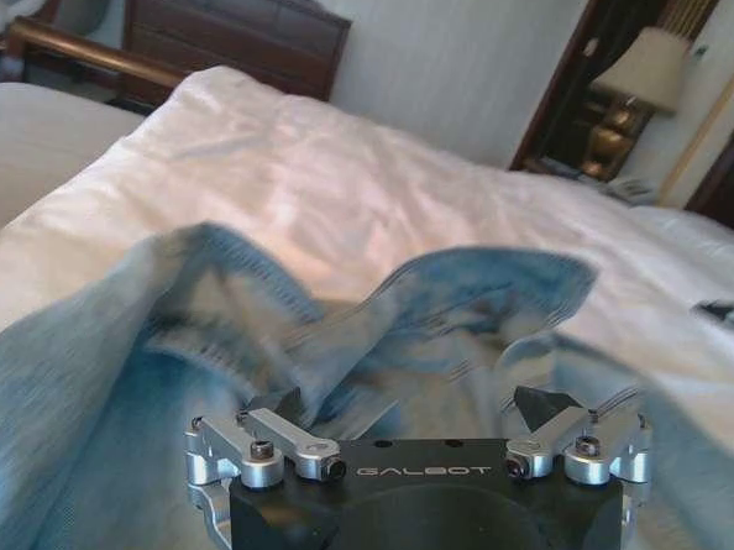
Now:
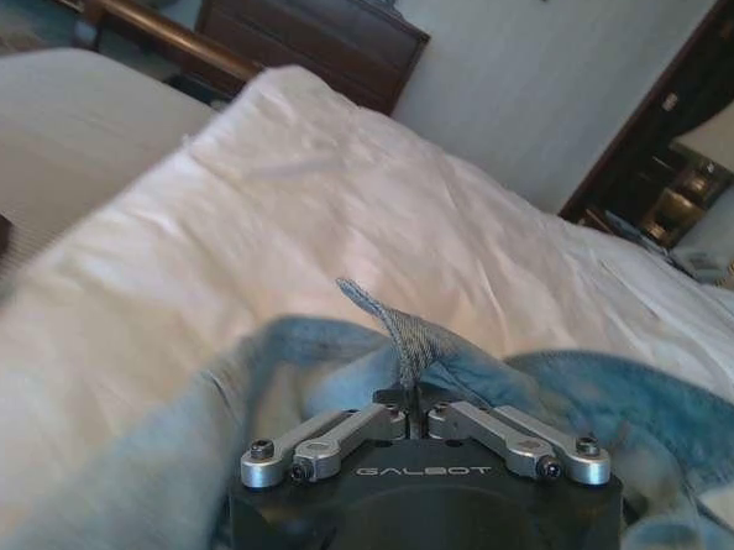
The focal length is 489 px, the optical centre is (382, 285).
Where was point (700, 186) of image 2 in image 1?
[624, 119]
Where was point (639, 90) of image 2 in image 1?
[561, 41]
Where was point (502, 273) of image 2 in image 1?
[422, 210]
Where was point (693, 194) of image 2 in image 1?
[619, 128]
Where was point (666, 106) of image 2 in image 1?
[587, 53]
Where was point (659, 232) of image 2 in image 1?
[597, 169]
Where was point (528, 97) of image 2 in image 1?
[457, 64]
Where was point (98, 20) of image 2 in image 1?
[21, 52]
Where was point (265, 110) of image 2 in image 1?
[190, 104]
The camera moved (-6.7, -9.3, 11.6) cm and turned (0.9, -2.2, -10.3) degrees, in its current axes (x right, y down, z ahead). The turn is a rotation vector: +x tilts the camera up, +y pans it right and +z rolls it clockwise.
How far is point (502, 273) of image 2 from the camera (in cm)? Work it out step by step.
Same point in image 1: (422, 210)
Lens distortion: small
With the camera's turn undone = (422, 210) rotated by (-0.9, 2.2, 10.3) degrees = (453, 228)
Shift in x = 453 - 502 = -49 px
Pixels from centre = 453 - 382 = 71 px
Depth = (focal length * move right - pixels from centre * move ahead) / shift = (489 * (-6.7) - 71 * 11.6) / (-49) = (-3276.3 - 823.6) / (-49) = -4099.9 / (-49) = 83.7 cm
